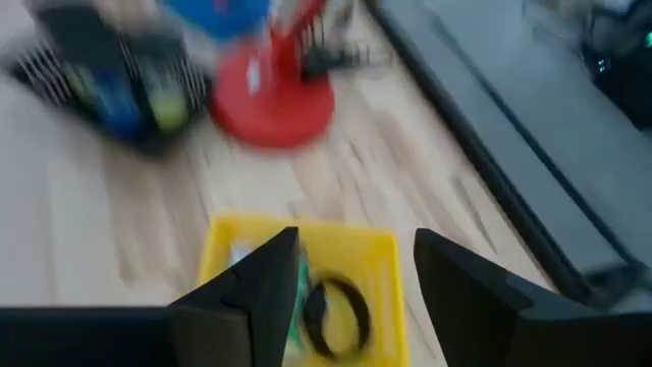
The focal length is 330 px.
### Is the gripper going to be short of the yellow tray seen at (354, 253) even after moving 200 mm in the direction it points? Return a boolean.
false

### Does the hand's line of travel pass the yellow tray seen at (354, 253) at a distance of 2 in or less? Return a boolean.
false

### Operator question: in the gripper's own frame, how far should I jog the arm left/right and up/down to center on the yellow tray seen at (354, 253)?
right by 14 mm, down by 111 mm

